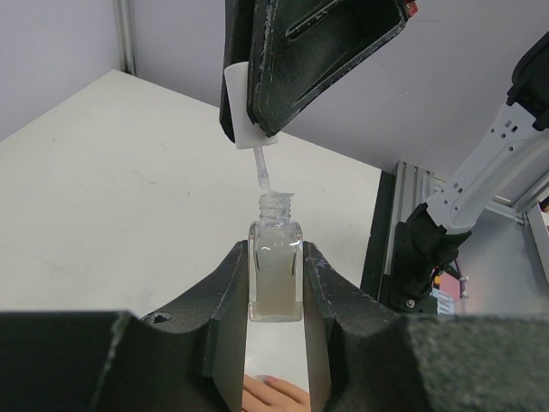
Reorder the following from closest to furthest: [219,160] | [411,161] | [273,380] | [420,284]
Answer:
1. [273,380]
2. [420,284]
3. [219,160]
4. [411,161]

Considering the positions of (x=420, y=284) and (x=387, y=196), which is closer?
(x=420, y=284)

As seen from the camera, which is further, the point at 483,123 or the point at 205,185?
the point at 483,123

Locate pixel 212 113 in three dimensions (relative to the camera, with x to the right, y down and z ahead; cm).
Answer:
(-14.4, -21.6, 83.5)

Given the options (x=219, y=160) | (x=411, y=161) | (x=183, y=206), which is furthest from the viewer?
(x=411, y=161)

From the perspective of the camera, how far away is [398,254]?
0.62m

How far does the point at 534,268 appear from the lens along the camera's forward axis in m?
0.71

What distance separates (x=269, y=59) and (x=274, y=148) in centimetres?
67.7

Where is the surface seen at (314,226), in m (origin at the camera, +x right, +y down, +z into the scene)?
(0.075, 0.039, 0.668)

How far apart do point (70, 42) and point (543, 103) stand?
2.694 feet

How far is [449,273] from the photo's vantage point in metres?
0.65

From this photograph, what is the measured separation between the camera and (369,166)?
2.710ft

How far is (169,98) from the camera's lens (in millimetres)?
842

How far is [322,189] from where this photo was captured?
2.427 feet

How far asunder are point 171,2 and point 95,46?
19.8 cm

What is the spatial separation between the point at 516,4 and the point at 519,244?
46.6 cm

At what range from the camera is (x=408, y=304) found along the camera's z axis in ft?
1.91

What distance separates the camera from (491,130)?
44.2cm

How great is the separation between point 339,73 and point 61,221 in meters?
0.57

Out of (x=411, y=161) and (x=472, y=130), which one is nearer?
(x=472, y=130)

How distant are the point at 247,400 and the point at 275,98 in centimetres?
41.6

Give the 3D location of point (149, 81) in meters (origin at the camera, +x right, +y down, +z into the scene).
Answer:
(-0.328, -0.328, 0.938)

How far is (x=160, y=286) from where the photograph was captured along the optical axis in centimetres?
52.9
